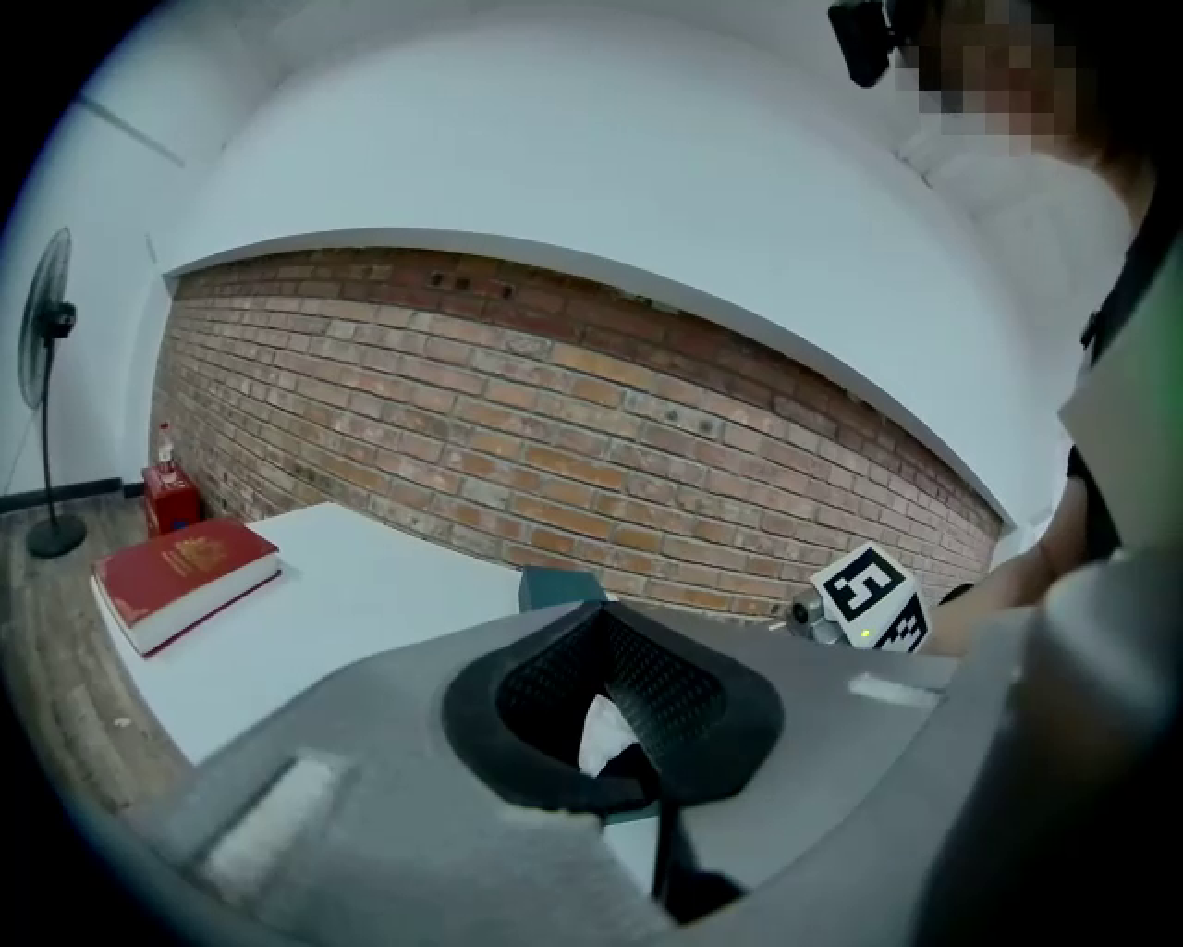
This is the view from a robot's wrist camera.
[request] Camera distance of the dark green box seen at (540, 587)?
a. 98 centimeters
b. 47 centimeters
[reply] b
